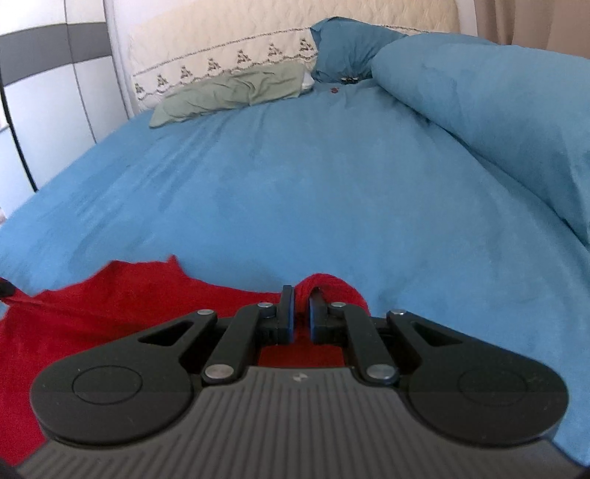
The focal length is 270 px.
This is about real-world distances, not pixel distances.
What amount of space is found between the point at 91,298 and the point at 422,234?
0.999ft

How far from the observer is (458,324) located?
151mm

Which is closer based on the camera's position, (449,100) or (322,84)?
(449,100)

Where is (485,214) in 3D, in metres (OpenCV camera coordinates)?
(0.179, -0.016, 0.221)

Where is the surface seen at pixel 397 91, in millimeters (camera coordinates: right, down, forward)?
(245, -351, 589)

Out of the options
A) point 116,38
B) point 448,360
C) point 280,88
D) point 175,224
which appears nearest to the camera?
point 448,360

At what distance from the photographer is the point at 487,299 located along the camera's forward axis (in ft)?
0.52

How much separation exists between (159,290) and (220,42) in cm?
131.2

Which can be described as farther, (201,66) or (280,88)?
(201,66)

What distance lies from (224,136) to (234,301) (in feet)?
1.66

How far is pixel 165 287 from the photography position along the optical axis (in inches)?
7.69

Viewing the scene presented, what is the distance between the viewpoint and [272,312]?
97mm

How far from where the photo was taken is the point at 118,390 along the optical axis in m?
0.04

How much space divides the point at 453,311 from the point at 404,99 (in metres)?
0.56

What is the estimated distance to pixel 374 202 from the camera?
27.4cm

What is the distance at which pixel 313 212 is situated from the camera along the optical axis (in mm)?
281

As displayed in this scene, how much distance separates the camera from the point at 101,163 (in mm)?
637

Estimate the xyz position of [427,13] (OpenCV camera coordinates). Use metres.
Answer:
(0.619, -1.057, 0.889)

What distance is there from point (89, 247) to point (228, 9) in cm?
128.5

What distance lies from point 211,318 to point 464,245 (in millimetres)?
205

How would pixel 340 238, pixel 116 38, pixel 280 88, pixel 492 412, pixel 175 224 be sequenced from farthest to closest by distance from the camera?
pixel 116 38 → pixel 280 88 → pixel 175 224 → pixel 340 238 → pixel 492 412

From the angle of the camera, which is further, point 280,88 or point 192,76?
point 192,76

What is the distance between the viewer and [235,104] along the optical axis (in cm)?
86.0
